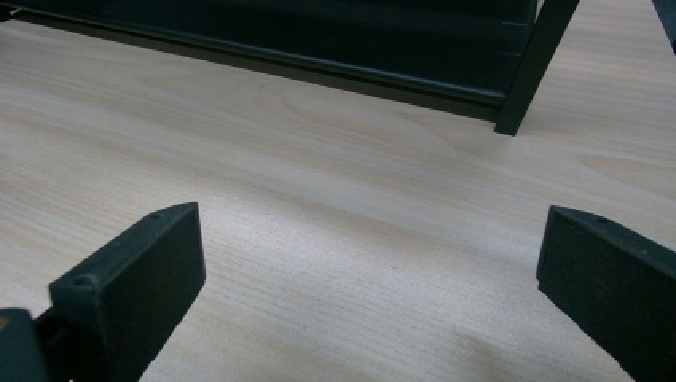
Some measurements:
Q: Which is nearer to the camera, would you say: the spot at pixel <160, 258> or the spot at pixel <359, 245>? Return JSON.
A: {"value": "spot at pixel <160, 258>"}
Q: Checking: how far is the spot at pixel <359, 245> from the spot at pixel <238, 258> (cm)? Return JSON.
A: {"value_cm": 6.1}
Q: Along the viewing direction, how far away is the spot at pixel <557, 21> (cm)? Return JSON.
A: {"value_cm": 16.4}
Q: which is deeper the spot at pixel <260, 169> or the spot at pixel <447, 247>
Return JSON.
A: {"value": "spot at pixel <260, 169>"}
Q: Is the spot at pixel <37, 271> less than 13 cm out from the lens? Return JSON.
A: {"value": false}
